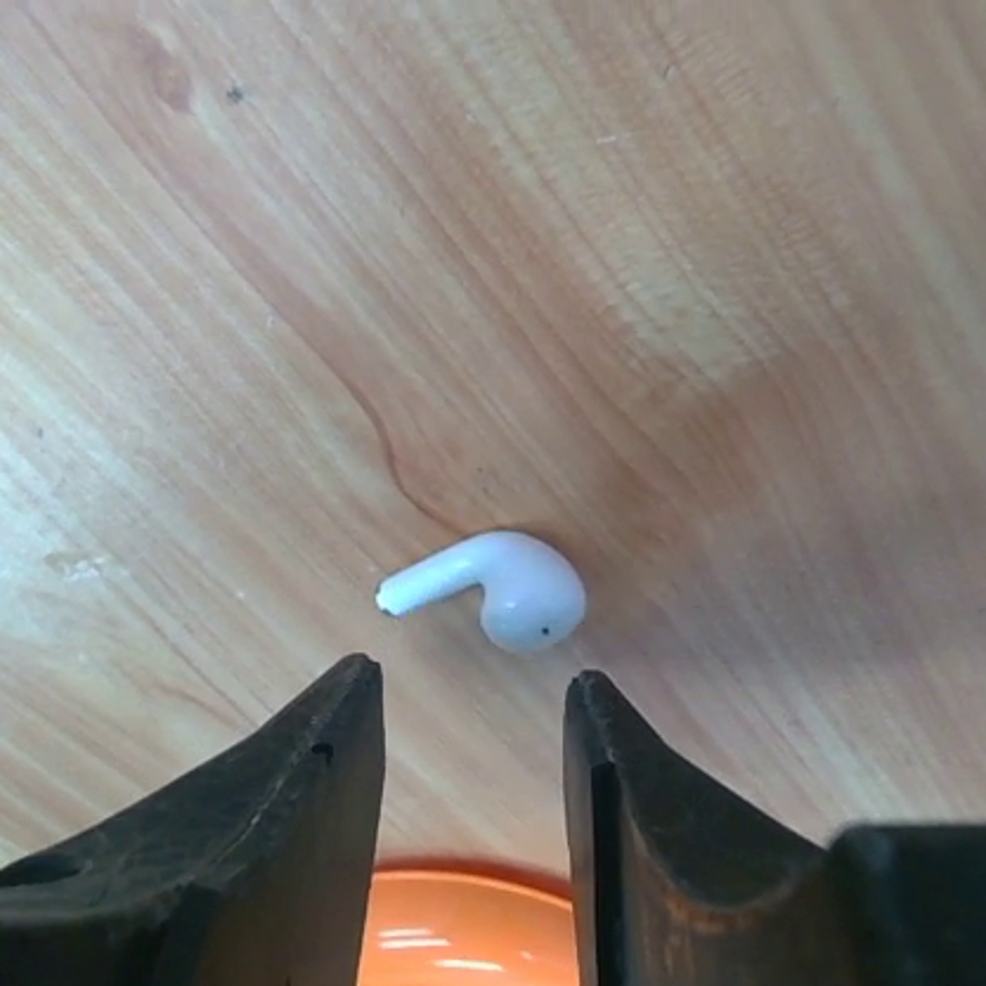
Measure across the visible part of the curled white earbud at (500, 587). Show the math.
Actual size ≈ 2.5 cm
Opposite edges: (421, 563), (581, 612)
Size in pixels = √((581 − 421)² + (612 − 563)²) = 167 px
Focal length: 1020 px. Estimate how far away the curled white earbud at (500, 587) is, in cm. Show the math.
Depth = focal length × actual size / size in pixels = 1020 × 2.5 / 167 = 15.3 cm
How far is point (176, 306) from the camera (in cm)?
13.2
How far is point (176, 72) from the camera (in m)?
0.113
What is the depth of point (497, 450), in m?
0.138
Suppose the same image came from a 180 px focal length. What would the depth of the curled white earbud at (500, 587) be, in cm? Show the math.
Depth = focal length × actual size / size in pixels = 180 × 2.5 / 167 = 2.7 cm
